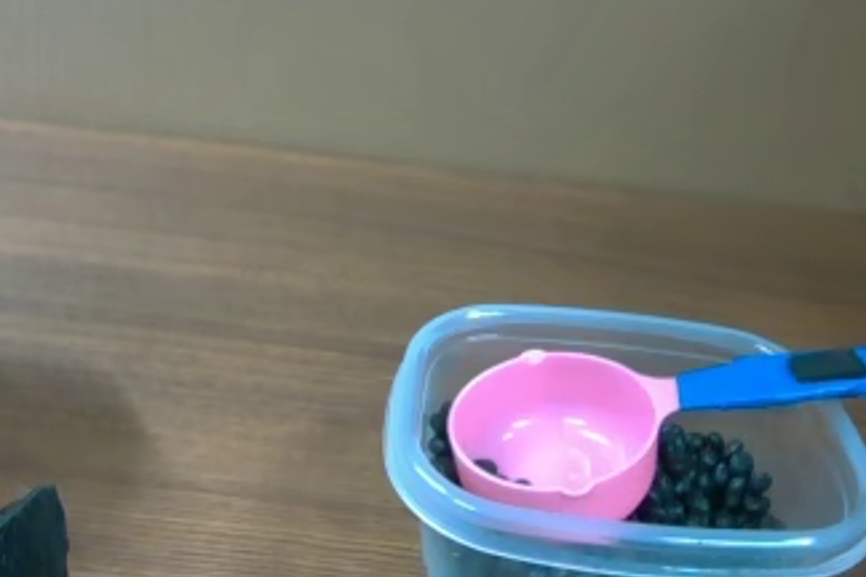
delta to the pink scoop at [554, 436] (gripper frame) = 2.3 cm right, 13.0 cm down, 18.5 cm forward.
